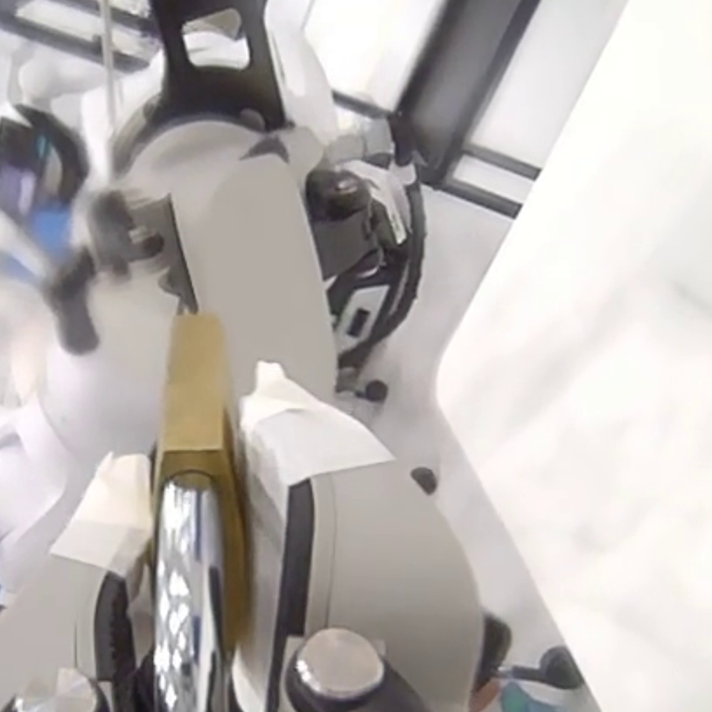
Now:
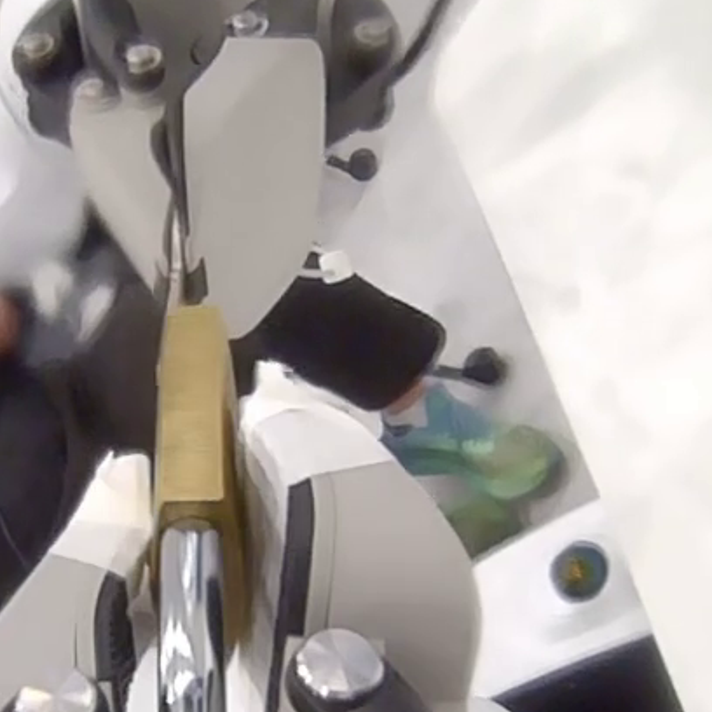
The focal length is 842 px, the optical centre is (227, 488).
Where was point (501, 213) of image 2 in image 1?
[509, 481]
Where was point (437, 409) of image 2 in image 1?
[513, 709]
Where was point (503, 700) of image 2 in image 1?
out of view
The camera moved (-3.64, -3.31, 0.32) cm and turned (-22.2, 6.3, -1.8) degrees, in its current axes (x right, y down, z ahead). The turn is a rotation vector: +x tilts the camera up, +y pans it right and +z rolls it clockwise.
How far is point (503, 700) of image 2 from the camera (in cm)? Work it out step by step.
Match in image 1: out of view, so can't triangulate
Estimated depth ≈ 70.5 cm
